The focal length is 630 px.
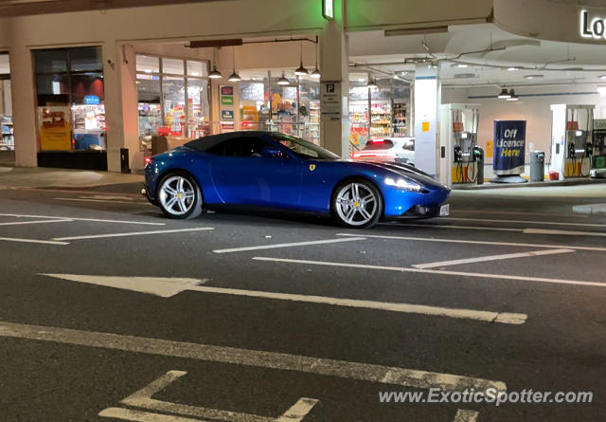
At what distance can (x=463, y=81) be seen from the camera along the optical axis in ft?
110

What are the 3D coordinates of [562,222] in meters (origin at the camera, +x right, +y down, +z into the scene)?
(4.23, 0.19, 10.31)

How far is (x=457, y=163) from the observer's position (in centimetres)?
2016

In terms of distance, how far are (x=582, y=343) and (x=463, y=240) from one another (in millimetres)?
3989

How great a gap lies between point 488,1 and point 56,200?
11.1 meters

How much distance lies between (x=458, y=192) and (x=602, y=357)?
12708 millimetres

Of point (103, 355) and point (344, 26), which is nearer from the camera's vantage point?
point (103, 355)

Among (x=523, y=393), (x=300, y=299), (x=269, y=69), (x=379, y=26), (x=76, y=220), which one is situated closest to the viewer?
(x=523, y=393)

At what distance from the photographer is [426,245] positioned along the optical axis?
8.02 metres

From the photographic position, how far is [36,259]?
714 cm

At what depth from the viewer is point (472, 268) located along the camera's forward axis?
669 centimetres

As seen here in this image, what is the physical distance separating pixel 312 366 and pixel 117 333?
1.58 meters

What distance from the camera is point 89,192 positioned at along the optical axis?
14531 millimetres

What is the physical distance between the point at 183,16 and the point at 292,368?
51.9 ft

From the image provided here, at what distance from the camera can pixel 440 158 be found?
763 inches

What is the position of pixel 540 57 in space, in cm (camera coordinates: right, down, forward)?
(873, -564, 2330)

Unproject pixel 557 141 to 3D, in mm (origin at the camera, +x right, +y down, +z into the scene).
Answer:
(9469, -2574, 23578)

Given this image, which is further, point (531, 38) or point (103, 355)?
point (531, 38)

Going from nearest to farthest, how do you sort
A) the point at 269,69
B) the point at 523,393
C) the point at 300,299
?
the point at 523,393, the point at 300,299, the point at 269,69

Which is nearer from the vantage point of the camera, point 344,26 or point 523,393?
point 523,393

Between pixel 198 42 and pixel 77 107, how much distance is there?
4410mm

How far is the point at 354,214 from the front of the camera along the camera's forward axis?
30.4 feet

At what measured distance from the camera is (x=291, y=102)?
27969 mm
